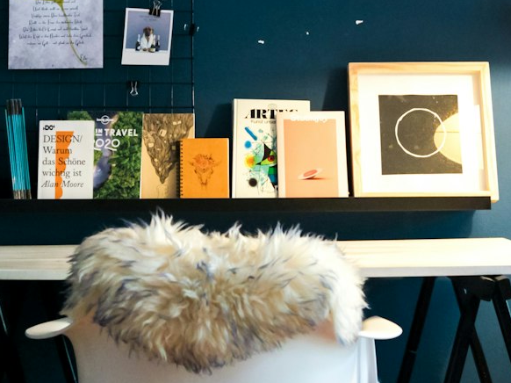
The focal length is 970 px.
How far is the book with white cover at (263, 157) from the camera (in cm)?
223.0
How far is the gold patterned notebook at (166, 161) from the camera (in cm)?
223.4
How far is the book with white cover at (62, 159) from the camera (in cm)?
220.1
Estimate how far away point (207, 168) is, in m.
2.199
